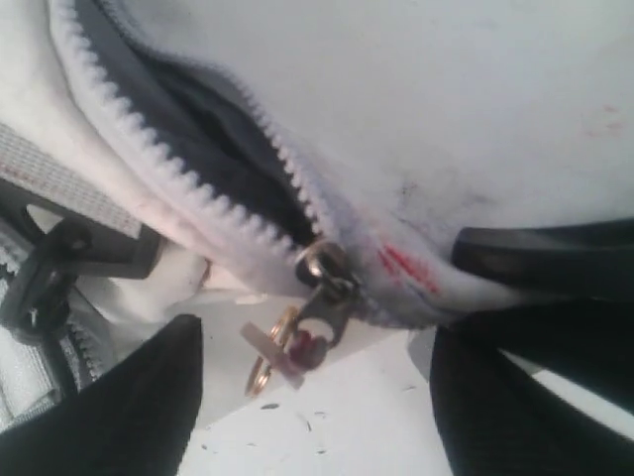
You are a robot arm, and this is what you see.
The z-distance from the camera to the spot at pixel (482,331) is 0.103 m.
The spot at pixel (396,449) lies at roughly 0.277 m from the camera.
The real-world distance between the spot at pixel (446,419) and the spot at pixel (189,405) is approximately 0.056 m.
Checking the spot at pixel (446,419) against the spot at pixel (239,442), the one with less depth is the spot at pixel (446,419).
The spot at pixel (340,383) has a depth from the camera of 0.277 m.
